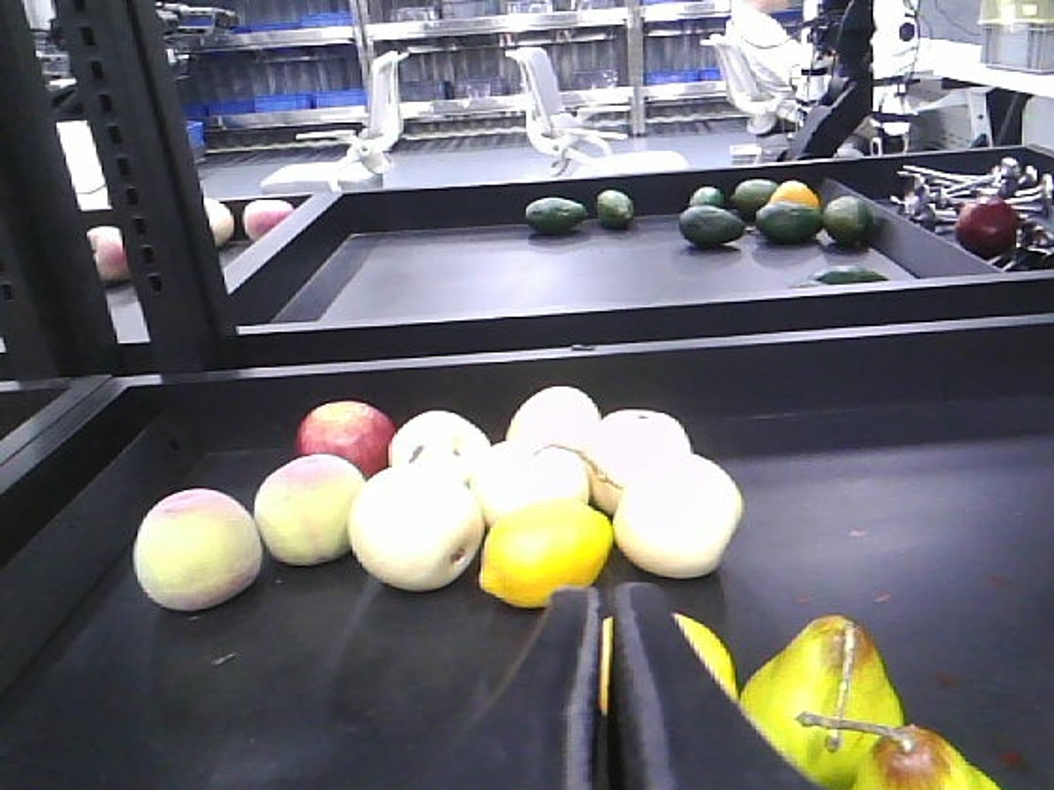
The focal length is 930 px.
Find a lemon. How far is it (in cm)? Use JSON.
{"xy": [543, 547], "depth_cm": 57.9}
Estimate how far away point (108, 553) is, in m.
0.693
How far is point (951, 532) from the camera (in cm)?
64.8
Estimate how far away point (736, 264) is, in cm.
129.6
